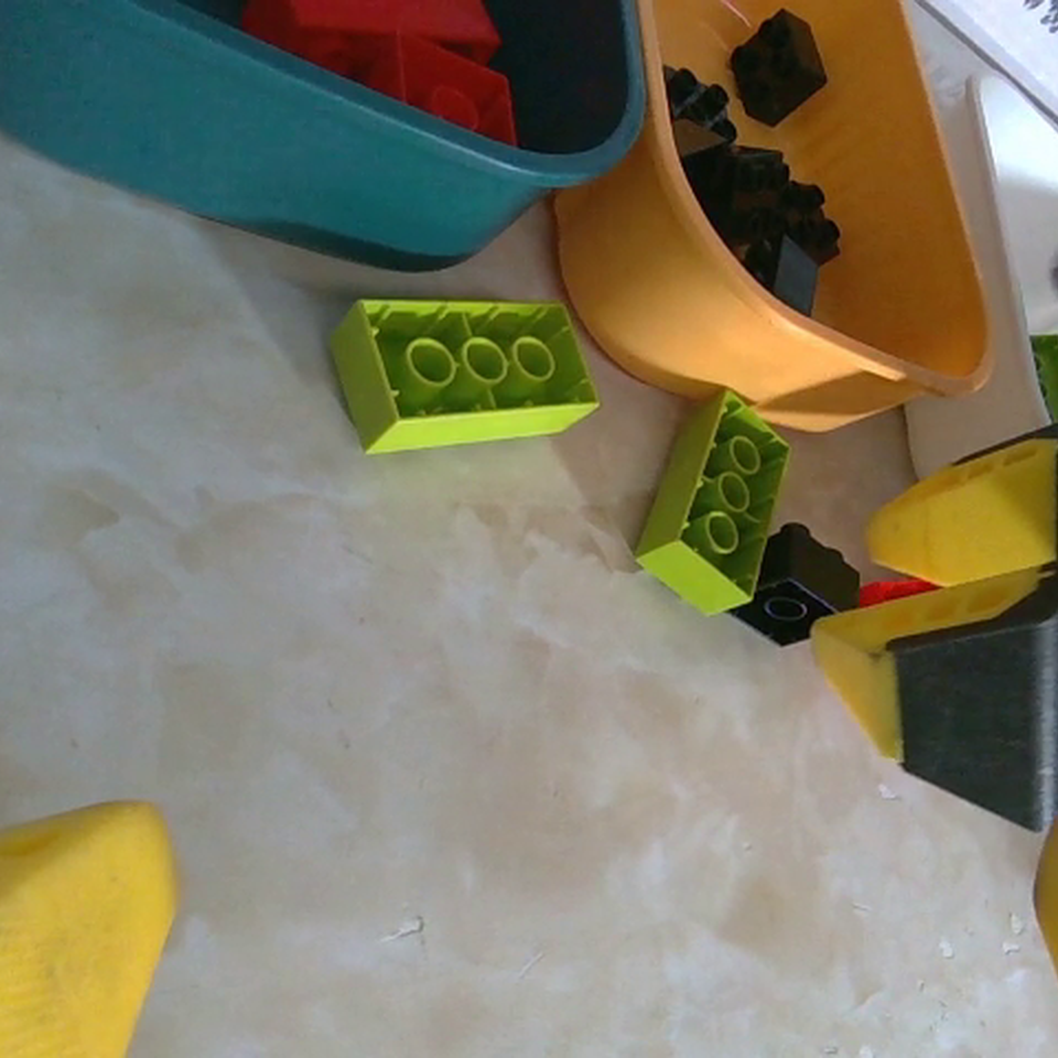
Operator: Can the hand, opened 0.84 inches, get around the lime green lego at pixel (433, 373)?
Robot: no
Operator: Figure out the length of the lime green lego at pixel (433, 373). Tell me briefly.
Robot: Looks like 2.6 inches.
